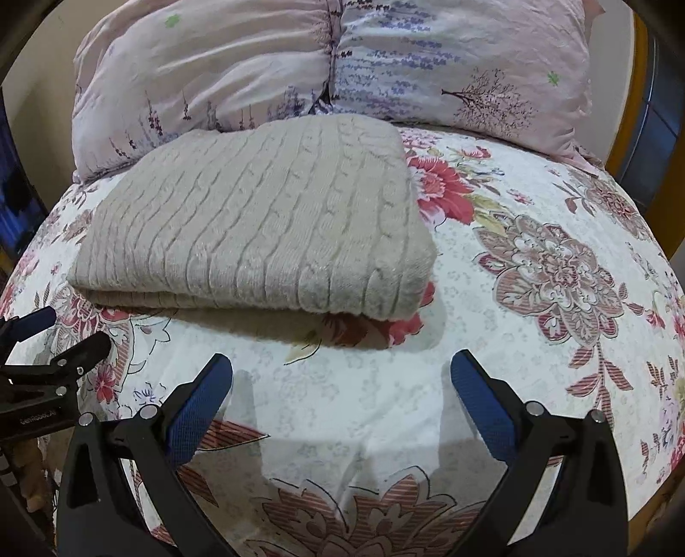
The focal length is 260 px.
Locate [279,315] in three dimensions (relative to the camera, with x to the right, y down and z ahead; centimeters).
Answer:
(-3.2, 1.8, 13.0)

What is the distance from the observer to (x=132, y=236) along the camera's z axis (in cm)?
10.8

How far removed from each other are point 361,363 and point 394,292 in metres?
0.041

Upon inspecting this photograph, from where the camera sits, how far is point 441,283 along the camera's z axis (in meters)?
0.143

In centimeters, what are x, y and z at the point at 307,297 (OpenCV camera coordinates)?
(-1.3, 0.6, 9.8)

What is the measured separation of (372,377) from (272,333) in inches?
2.08

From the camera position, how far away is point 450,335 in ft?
0.403

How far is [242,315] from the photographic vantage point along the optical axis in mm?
130

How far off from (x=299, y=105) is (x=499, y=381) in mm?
352

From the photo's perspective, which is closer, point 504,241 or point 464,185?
point 504,241

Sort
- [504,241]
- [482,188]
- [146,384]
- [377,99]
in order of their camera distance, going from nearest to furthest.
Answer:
[146,384] < [504,241] < [482,188] < [377,99]

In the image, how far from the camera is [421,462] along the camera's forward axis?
8.6 cm

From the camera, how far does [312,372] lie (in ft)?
0.369

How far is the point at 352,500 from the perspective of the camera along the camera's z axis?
7.7 centimetres

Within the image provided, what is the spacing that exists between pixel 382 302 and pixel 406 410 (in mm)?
50

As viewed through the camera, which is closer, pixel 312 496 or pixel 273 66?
pixel 312 496

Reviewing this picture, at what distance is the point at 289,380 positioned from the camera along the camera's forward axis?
0.360 ft

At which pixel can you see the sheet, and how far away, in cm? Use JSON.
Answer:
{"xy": [557, 279], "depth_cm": 14.4}
